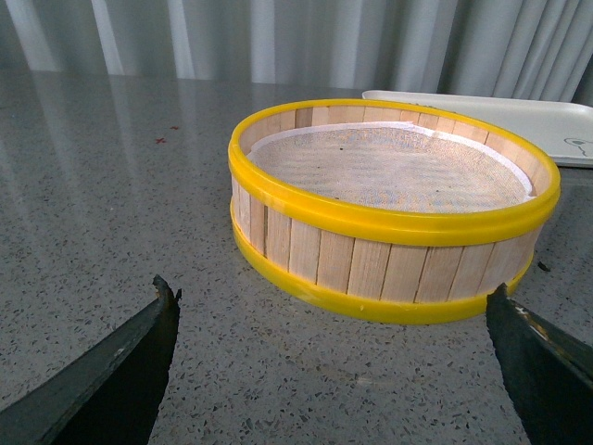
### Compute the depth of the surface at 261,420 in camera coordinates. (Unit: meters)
Around 0.153m

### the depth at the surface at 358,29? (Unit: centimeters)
Around 66.1cm

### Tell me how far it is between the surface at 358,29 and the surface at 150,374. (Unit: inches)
Around 28.0in

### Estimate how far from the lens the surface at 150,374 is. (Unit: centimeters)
Around 8.3cm

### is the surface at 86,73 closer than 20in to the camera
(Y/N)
N

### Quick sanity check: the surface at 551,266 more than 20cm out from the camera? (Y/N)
Y

